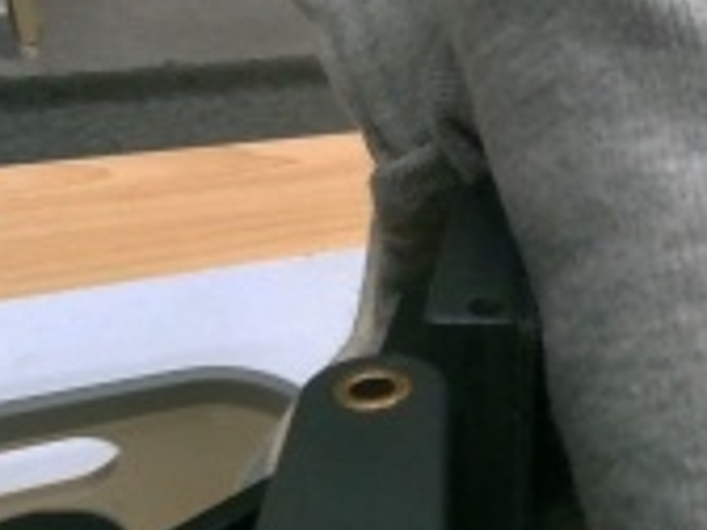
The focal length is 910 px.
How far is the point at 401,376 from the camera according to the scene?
0.077m

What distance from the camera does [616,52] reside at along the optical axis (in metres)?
0.071

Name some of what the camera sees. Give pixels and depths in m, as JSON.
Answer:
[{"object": "grey knitted cloth", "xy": [683, 145], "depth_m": 0.070}]

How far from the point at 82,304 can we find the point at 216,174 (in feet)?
0.339

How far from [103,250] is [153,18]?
1.179 m

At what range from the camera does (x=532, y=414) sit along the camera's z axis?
0.080 meters

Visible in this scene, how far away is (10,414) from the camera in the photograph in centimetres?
23.9

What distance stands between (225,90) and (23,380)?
1.119 m

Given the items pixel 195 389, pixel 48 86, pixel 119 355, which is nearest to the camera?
pixel 195 389

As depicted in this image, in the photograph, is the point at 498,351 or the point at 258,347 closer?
the point at 498,351

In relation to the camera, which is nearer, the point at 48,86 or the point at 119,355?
the point at 119,355

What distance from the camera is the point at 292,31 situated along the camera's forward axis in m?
1.524

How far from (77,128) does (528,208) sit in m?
1.336

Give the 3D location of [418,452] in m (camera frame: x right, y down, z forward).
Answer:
(0.005, 0.014, 0.068)

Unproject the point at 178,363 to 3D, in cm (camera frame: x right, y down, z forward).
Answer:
(-6.0, 3.5, 35.7)

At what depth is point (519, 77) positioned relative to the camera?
7.7 centimetres

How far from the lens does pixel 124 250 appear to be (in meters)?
0.417

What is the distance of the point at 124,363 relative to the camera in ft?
1.166
